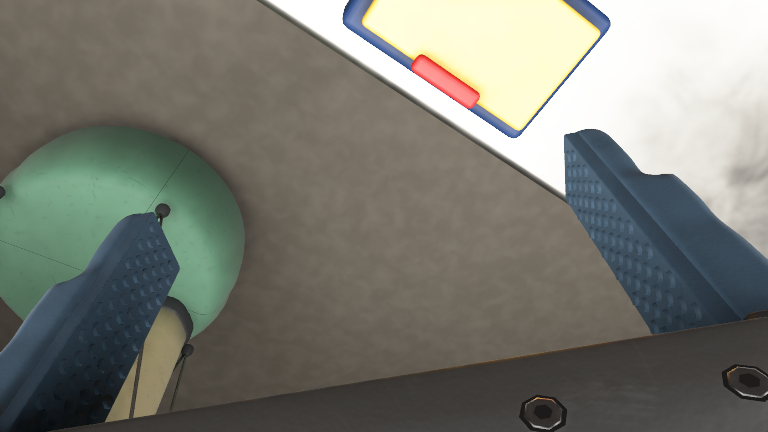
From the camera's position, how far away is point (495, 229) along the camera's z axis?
1.41 meters

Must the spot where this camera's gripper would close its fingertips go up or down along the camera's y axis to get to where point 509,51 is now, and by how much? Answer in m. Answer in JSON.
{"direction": "up", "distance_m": 0.080}

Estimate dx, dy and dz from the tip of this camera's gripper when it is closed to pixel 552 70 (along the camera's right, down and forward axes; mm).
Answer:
(93, -72, 133)

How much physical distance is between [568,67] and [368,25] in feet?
0.34

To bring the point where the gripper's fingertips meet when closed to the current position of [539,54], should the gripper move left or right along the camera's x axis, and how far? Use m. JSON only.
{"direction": "right", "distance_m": 0.085}

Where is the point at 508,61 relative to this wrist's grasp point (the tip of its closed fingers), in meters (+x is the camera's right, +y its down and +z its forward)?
(0.070, -0.076, 0.130)

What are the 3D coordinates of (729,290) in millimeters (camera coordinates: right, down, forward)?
(52, 11, 84)

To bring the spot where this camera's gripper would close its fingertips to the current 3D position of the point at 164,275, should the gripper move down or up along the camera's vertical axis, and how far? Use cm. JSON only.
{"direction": "down", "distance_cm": 1.9}

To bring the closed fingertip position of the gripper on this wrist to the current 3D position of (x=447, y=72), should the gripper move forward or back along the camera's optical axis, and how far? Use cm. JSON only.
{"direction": "forward", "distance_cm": 12.8}

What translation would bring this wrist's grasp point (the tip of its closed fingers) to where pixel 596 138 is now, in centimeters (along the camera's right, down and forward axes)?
(5.8, -1.6, -1.7)

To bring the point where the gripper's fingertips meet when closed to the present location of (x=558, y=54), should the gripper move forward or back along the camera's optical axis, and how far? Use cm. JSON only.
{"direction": "forward", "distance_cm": 12.9}

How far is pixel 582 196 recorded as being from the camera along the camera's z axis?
136 millimetres

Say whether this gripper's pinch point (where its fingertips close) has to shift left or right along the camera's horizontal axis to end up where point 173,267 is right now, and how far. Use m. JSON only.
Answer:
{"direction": "left", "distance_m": 0.052}

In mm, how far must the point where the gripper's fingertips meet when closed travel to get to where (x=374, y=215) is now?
1222

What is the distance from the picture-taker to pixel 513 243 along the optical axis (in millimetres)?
1428

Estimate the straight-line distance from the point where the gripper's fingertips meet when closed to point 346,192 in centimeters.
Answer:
119.1

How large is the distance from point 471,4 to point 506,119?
63 millimetres

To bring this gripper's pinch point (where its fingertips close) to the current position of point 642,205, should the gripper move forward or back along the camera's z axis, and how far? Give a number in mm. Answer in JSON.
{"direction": "back", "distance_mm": 44}

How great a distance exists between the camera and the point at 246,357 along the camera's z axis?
5.247ft

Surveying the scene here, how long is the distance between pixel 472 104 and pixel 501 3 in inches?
1.98
